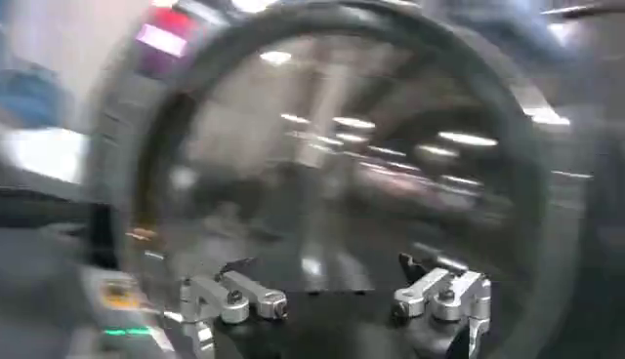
Tell me the distance from the viewpoint to the surface at (106, 46). [metres] No need to be exact. Number only.
Answer: 2.7
Along the viewing direction, how far away is the surface at (19, 21) (metres)? No need to be exact. Number only.
Answer: 2.4
From the surface at (105, 44), how far is the surface at (19, 21) (metres)? No need to be exact. Number only.
Answer: 0.5
Depth estimate for the surface at (105, 44), please. [metres] No need to be exact. Number only.
Answer: 2.6
